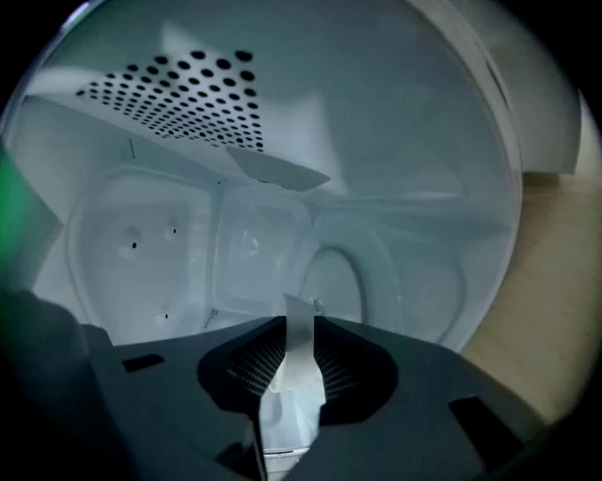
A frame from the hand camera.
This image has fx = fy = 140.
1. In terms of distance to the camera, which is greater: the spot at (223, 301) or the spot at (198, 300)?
The spot at (223, 301).
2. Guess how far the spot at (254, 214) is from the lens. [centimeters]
26 cm.
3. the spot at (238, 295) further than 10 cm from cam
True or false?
True.
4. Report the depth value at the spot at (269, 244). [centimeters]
29 cm.
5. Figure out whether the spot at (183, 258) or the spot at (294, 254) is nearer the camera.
The spot at (183, 258).
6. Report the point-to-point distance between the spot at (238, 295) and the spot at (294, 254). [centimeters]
16 cm.
